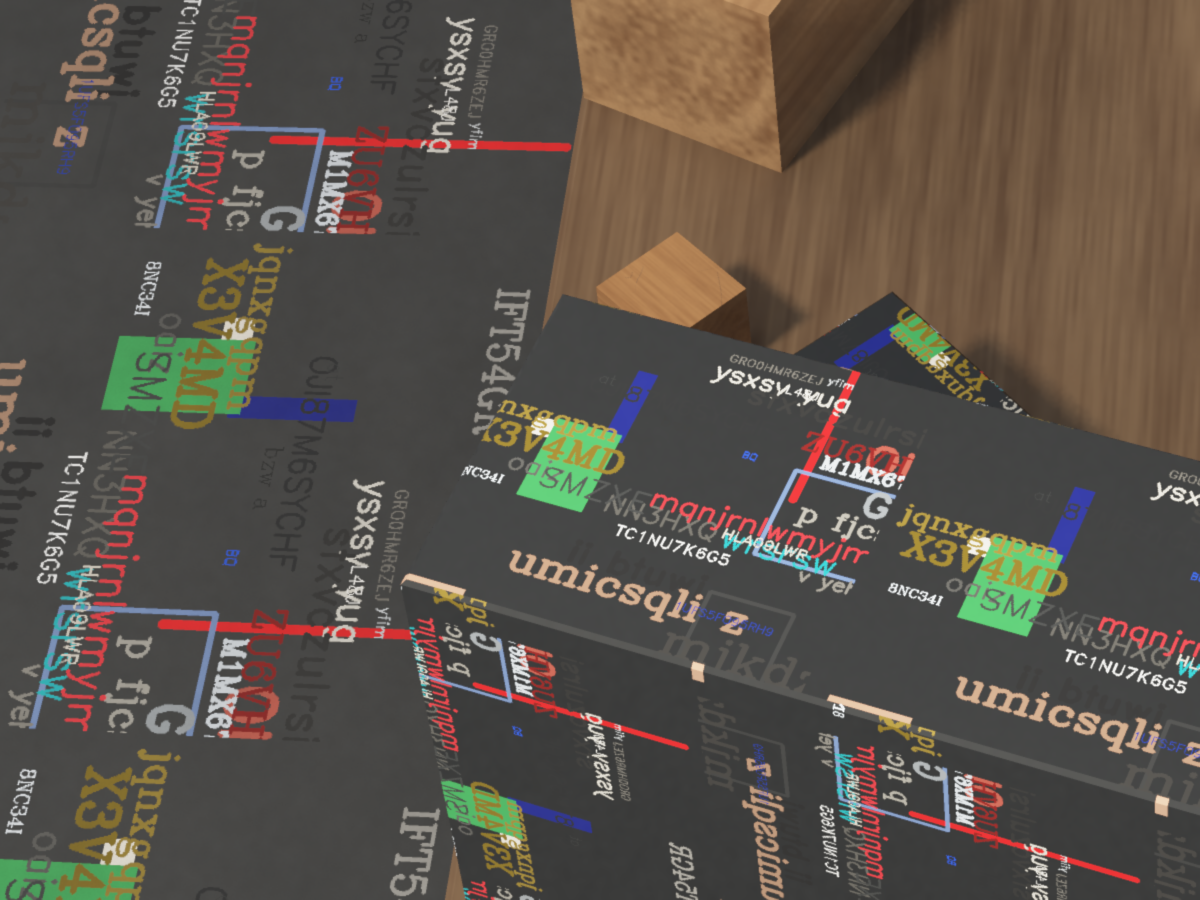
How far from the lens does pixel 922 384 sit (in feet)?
3.09

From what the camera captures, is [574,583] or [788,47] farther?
[788,47]

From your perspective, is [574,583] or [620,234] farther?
[620,234]

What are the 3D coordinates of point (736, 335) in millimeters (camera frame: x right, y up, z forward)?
(31, 26, 992)

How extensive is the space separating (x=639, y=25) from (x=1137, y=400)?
0.490 ft

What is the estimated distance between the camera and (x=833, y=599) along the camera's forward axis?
26.74 inches

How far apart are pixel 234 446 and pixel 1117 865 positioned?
144.4 centimetres

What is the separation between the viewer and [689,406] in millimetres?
707

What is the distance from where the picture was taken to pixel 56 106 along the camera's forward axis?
2244 mm

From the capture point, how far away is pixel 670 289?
0.98 m

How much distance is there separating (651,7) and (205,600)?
1043 mm

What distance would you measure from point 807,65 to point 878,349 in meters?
0.10

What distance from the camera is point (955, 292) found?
3.310ft

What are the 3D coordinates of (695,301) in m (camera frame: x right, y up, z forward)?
(0.022, 0.033, 0.982)

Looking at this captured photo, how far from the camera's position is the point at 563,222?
3.398ft

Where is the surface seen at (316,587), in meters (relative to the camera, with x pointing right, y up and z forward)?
(-0.132, -0.064, 2.028)

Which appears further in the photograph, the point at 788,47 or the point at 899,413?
the point at 788,47

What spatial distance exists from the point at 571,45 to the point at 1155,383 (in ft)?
4.18

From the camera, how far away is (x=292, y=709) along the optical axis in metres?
1.98

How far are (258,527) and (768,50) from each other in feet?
3.52

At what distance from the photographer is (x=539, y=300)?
83.81 inches
